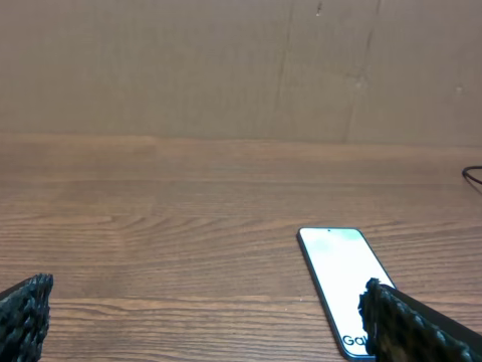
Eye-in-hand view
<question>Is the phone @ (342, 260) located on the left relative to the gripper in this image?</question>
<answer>no</answer>
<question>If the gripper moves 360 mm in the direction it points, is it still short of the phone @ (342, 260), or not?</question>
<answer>no</answer>
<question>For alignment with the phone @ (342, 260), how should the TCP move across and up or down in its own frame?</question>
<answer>right: 136 mm, then down: 150 mm</answer>
